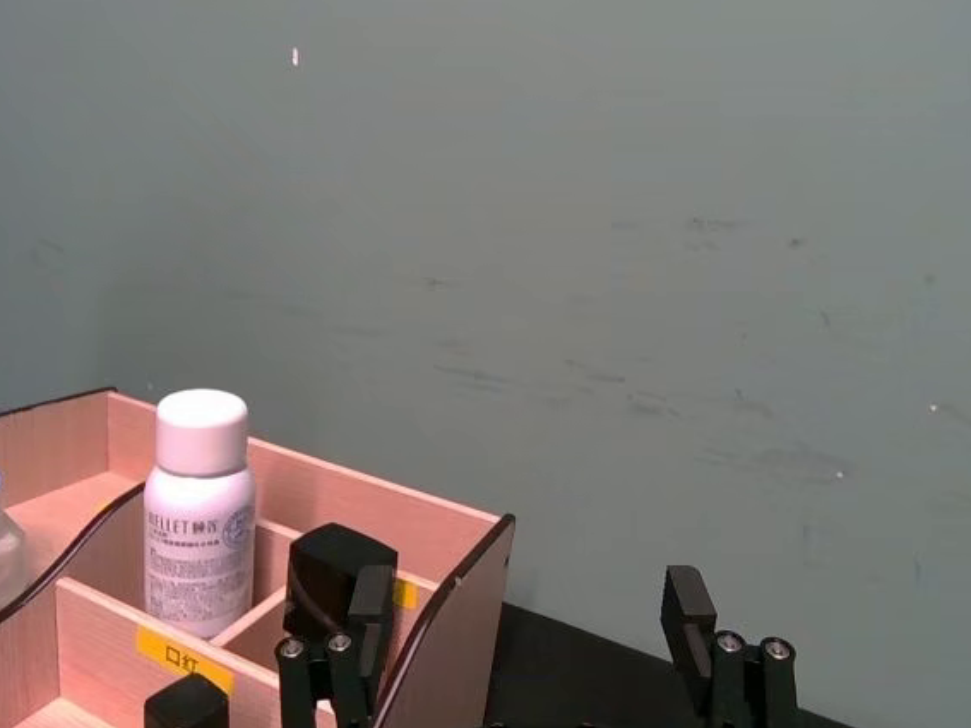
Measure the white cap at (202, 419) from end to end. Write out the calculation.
True size ~ 3.7 cm
Opposite edges: (202, 389), (202, 475)
Size in pixels = 475 - 389 = 86 px
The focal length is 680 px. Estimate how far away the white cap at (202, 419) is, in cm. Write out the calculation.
Depth = focal length * true size / size in pixels = 680 * 3.7 / 86 = 29.3 cm
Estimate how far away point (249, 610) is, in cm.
30.2
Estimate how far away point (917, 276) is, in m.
0.36
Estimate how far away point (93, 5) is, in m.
0.54
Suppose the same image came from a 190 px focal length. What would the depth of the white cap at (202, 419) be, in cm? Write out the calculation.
Depth = focal length * true size / size in pixels = 190 * 3.7 / 86 = 8.2 cm
